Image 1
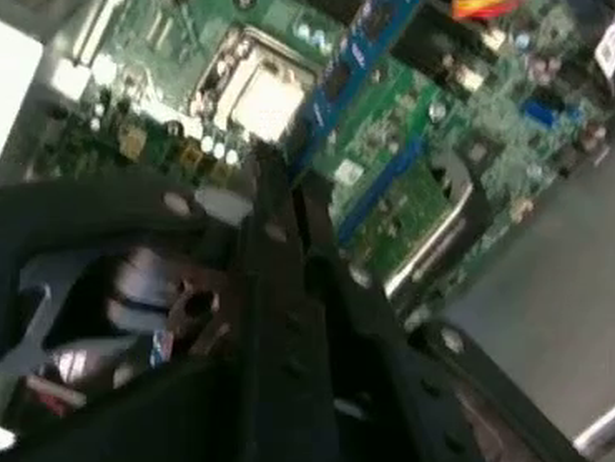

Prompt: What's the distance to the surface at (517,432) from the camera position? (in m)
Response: 0.106 m.

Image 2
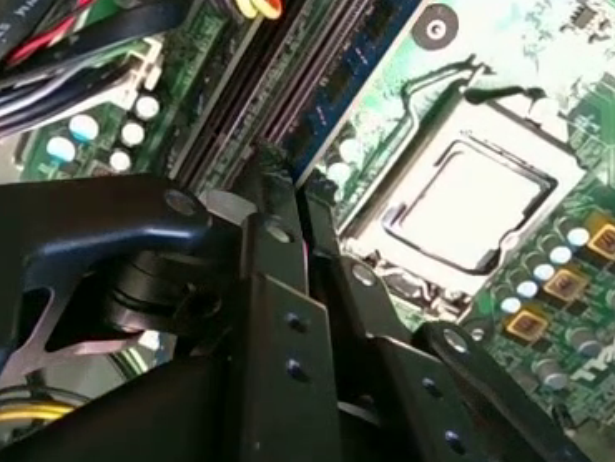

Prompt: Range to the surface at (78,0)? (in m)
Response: Approximately 0.111 m.

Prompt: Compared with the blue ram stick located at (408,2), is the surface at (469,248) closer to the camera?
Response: no

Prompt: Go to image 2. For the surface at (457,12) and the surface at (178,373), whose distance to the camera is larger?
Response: the surface at (457,12)

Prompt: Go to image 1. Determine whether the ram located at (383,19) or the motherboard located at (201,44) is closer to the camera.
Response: The ram, it seems.

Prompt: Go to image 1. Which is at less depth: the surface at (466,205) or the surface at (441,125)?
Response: The closer one is the surface at (466,205).

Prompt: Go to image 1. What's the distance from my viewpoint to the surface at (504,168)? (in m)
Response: Maybe 0.368 m.

